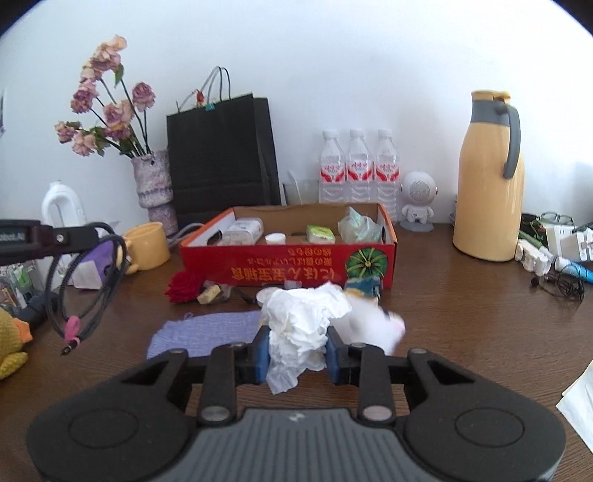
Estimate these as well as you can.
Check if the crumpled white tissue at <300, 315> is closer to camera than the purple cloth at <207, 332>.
Yes
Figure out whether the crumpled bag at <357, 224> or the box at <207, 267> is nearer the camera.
The box is the nearer one.
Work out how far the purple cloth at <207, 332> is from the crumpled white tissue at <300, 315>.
~0.218m
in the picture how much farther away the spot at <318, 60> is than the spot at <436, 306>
0.191m.
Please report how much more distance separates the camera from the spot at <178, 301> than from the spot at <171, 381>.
About 0.318m further away.
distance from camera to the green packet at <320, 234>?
Approximately 0.524m.
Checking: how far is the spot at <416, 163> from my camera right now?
It's 0.589m away.
